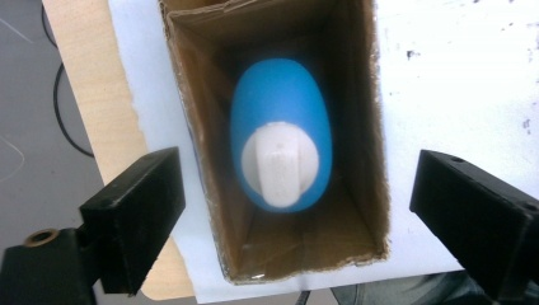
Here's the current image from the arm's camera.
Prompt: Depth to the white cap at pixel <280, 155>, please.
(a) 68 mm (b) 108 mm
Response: b

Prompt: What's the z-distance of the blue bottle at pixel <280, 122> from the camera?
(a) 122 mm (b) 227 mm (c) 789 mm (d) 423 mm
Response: a

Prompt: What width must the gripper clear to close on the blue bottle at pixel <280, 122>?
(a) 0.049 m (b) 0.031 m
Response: a

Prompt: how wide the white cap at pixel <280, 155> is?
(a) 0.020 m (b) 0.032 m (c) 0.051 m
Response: b

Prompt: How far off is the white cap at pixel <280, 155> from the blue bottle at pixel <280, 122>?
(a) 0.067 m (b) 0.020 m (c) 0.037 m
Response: b

